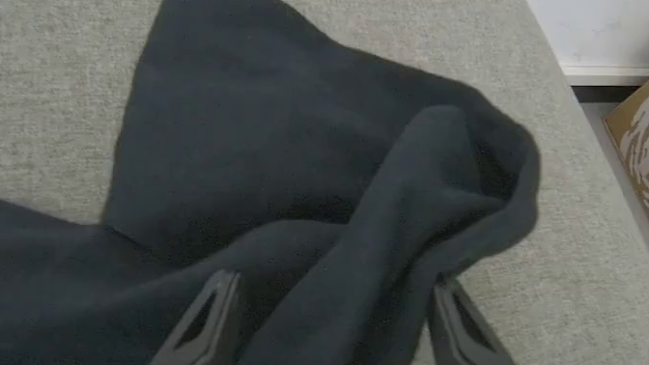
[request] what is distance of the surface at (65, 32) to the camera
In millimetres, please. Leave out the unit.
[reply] 173
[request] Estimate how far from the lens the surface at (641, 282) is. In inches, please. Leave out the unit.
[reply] 7.8
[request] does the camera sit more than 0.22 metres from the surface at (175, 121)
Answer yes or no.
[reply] no
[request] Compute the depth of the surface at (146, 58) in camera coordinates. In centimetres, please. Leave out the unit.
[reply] 17.2
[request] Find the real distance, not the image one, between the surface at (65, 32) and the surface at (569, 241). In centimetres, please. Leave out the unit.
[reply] 20.9
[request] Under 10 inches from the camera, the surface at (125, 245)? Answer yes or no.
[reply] yes
